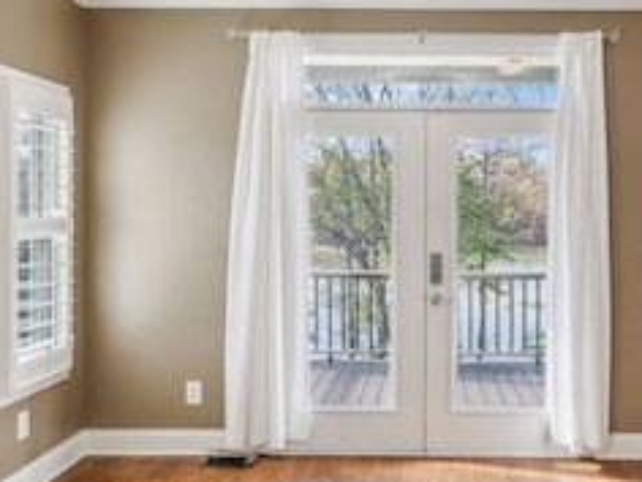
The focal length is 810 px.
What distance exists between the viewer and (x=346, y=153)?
466 centimetres

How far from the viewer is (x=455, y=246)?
15.0ft

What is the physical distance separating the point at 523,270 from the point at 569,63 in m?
1.19

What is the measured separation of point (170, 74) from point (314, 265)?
4.39 ft

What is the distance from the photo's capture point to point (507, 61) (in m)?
4.50

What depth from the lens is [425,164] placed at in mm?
4579

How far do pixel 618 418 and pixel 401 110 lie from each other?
2.13m

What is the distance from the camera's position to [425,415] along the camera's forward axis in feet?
15.2

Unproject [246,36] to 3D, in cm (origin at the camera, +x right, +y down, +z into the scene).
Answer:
(-39, -113, 457)

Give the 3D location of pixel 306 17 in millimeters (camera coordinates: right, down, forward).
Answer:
(-60, -1259, 4596)

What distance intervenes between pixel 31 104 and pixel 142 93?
2.55 ft

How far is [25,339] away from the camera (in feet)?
13.6

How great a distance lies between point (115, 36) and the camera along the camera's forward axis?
4722 millimetres

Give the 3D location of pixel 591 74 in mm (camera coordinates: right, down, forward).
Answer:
(1504, -918, 4295)

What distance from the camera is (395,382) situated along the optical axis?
4.65 metres

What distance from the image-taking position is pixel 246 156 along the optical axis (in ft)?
14.8

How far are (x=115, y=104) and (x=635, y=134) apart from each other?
292cm

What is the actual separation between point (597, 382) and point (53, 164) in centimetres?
309
